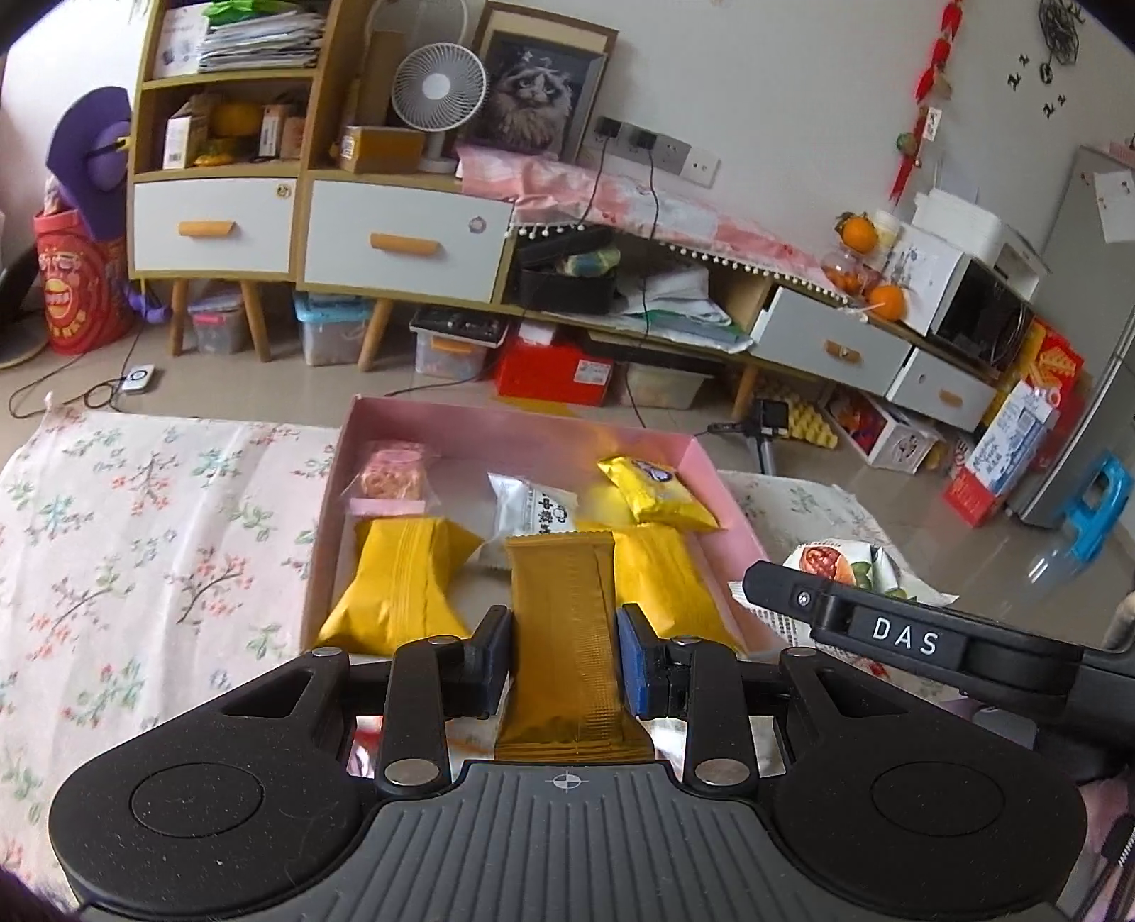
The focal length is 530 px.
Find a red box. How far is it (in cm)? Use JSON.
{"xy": [561, 372], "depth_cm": 106.6}
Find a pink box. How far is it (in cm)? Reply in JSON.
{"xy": [545, 450], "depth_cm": 37.5}
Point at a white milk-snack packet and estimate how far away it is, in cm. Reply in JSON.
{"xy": [526, 507], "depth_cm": 31.6}
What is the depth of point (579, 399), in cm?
111.2
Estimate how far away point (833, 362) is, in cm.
110.8
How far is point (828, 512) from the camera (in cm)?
46.0
